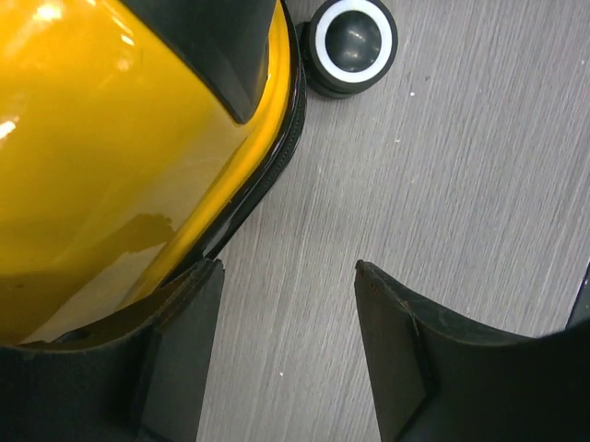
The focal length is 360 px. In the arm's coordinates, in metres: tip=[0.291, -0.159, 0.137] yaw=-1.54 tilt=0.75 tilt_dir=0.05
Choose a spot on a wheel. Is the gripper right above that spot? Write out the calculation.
Wheel: pixel (351, 41)
Going straight down, the gripper lands at: (292, 226)
Offset right in the picture ~ 0.034 m
Offset up in the picture ~ 0.113 m
Picture right, in the arm's axes = (cos(yaw), sin(yaw)) = (cos(-1.54), sin(-1.54)) = (0.031, -1.000)
Picture up, in the arm's axes = (-sin(yaw), cos(yaw)) = (1.000, 0.031)
Move = offset right * picture right + offset up * picture up = 0.034 * (0.031, -1.000) + 0.113 * (1.000, 0.031) = (0.114, -0.030) m
Goal = tip + move = (0.291, -0.159) + (0.114, -0.030) = (0.405, -0.189) m
Distance to move = sqrt(0.114**2 + (-0.030)**2) = 0.118 m
Lined up (within 0.02 m)? 0.118 >= 0.02, so no
